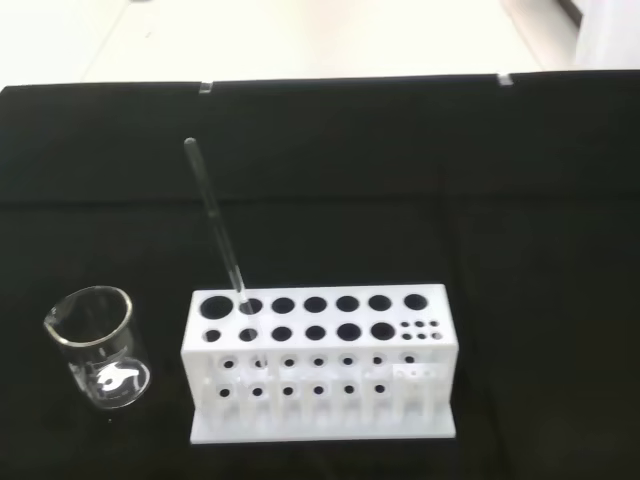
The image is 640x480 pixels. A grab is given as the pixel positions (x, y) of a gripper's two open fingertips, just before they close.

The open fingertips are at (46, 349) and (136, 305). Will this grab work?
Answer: Yes

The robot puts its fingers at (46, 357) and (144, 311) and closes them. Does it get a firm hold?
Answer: Yes

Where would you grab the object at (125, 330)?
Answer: [[45, 360], [149, 315]]

